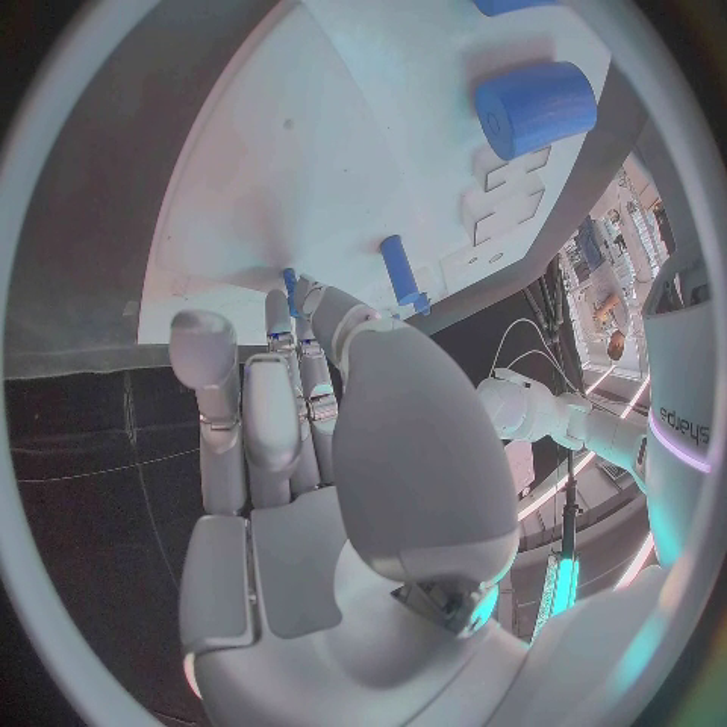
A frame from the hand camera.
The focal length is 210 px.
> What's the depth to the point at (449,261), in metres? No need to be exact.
~0.21 metres
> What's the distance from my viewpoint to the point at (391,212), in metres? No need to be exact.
~0.13 metres
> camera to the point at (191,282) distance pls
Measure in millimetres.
~108 millimetres
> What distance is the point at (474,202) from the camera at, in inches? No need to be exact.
~5 inches
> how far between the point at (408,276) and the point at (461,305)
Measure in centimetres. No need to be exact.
~41 centimetres
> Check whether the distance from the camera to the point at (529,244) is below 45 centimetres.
Yes
